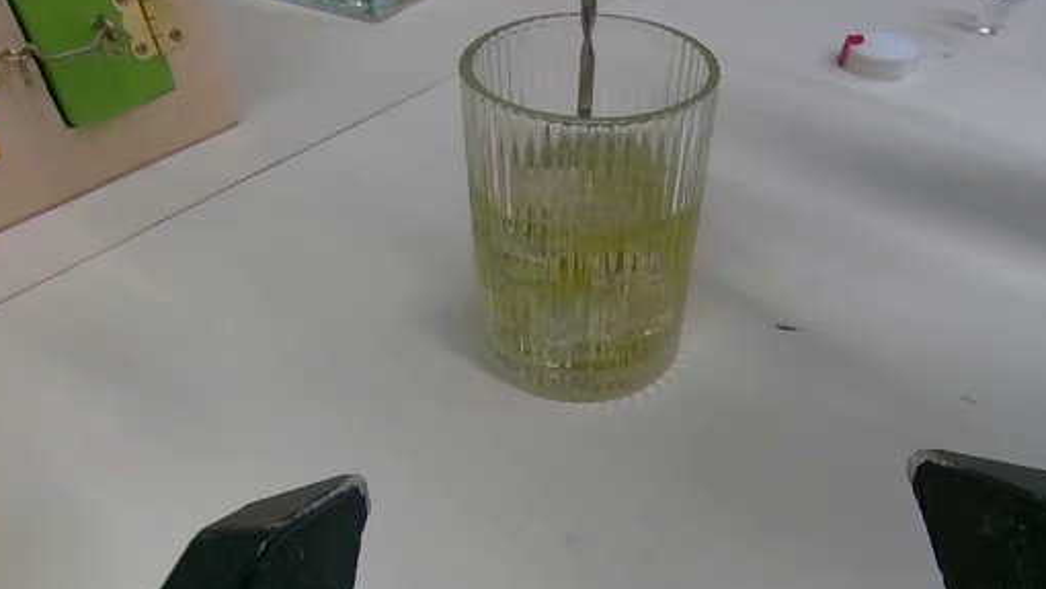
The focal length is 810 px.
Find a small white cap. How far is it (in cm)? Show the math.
Position in the image: (878, 56)
Edges: (841, 49), (917, 62)
Apparent size = √((917 - 841)² + (62 - 49)²) = 77 px
True size ≈ 3.9 cm
Depth = focal length · true size / apparent size = 810 · 3.9 / 77 = 41.0 cm
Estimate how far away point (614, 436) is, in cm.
24.5
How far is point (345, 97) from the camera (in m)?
0.391
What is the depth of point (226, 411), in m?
0.251
